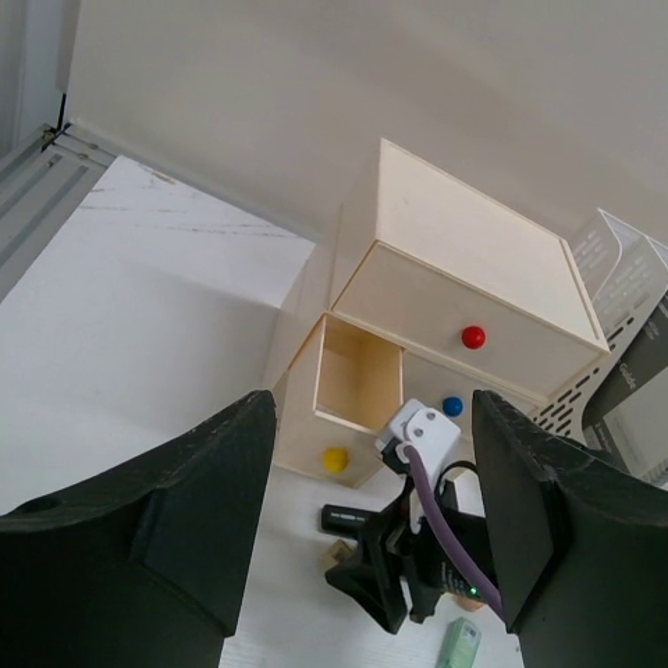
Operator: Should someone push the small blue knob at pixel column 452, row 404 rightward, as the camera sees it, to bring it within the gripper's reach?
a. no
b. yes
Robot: a
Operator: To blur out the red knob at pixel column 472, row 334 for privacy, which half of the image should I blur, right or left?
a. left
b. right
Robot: b
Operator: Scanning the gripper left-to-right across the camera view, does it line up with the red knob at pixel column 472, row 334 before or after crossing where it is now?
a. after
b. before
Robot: a
